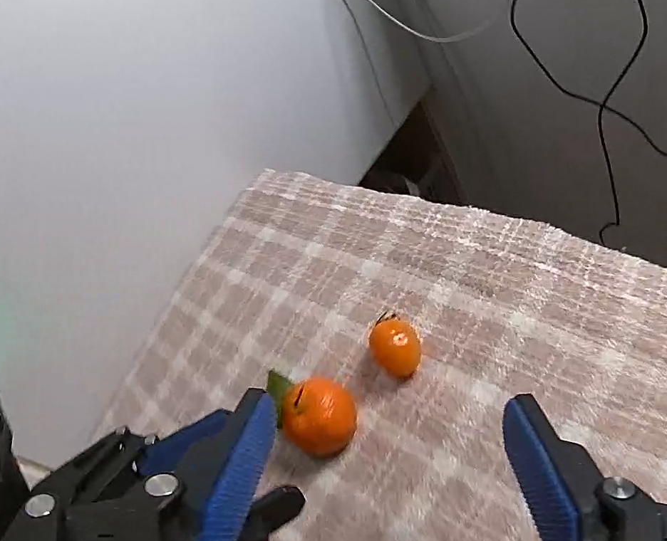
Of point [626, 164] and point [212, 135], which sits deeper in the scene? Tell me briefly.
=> point [626, 164]
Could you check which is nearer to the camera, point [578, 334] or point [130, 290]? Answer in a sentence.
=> Point [578, 334] is nearer.
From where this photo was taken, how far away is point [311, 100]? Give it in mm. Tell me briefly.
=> Roughly 426 millimeters from the viewpoint.
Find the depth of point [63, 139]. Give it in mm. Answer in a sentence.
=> I'd say 270 millimeters.
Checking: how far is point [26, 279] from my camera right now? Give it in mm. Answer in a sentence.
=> The camera is 275 millimeters from point [26, 279].
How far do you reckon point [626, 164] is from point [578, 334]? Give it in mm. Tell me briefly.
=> About 362 millimeters.
